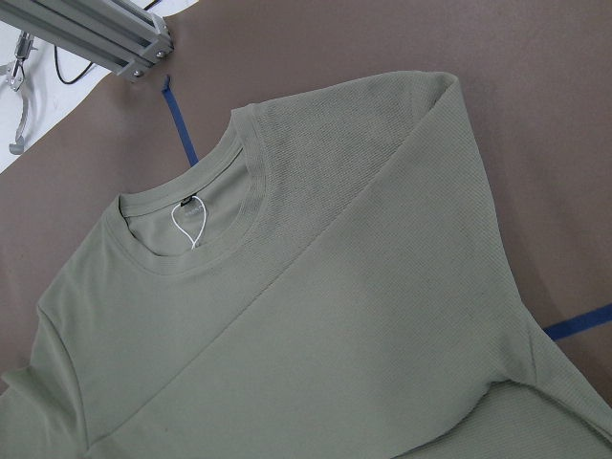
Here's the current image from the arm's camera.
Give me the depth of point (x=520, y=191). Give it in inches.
12.2
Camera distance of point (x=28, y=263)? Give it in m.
0.531
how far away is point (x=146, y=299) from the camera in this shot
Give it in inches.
17.6
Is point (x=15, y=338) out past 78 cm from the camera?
No.
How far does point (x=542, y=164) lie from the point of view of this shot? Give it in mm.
304
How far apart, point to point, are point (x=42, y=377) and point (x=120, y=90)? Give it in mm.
341
